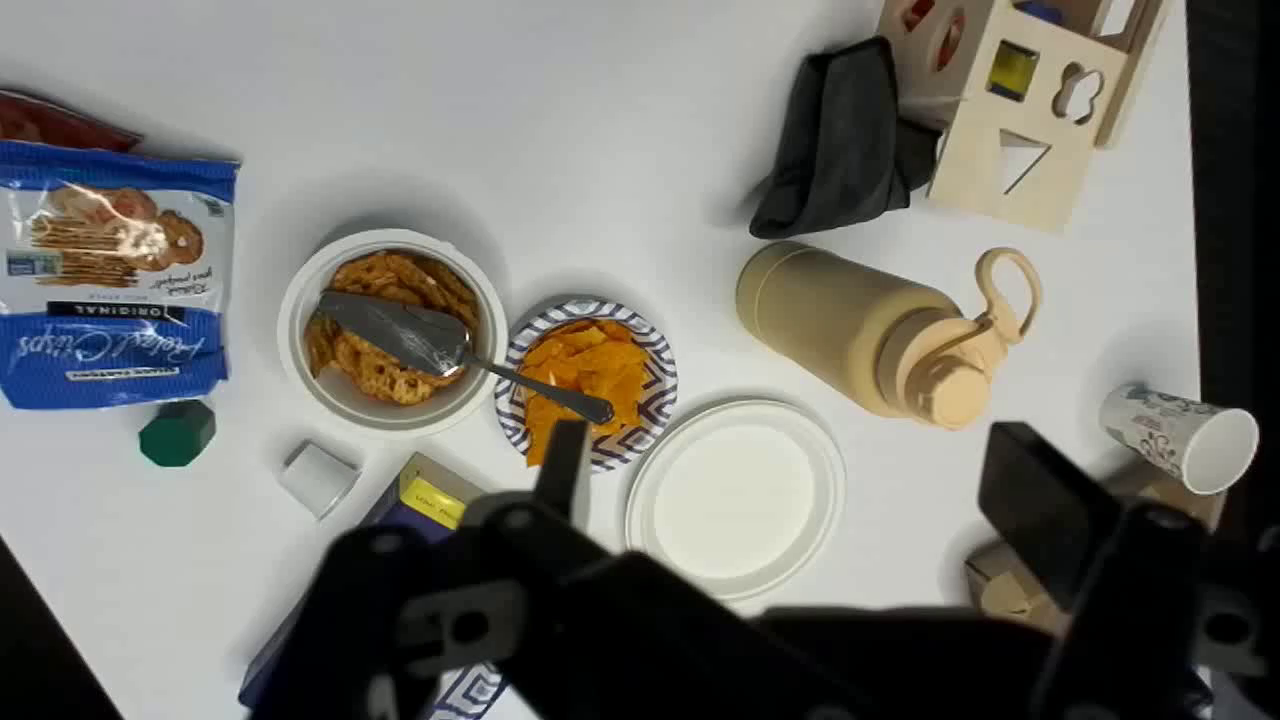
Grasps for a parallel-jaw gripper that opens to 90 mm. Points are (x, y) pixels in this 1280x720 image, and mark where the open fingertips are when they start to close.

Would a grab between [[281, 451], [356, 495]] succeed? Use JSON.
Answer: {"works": true}

